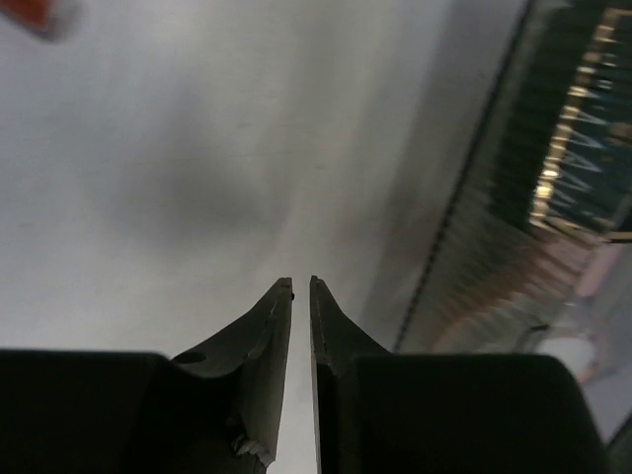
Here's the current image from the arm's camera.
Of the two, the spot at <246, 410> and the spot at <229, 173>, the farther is the spot at <229, 173>.
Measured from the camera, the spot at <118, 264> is 0.150 m away.
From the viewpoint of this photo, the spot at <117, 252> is 0.147 m away.
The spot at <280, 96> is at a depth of 0.145 m.
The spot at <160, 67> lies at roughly 0.123 m from the camera.
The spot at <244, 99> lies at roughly 0.140 m from the camera.
